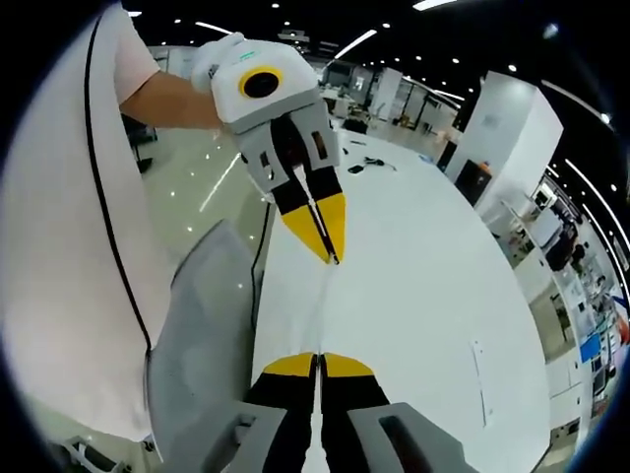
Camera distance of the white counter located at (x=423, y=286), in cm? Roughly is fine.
53
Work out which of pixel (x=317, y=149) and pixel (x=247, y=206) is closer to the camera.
pixel (x=317, y=149)
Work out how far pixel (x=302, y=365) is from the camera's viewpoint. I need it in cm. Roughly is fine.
9
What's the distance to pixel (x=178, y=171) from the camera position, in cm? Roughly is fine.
233
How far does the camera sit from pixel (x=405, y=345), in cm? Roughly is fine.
41
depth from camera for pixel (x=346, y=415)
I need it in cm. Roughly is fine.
5
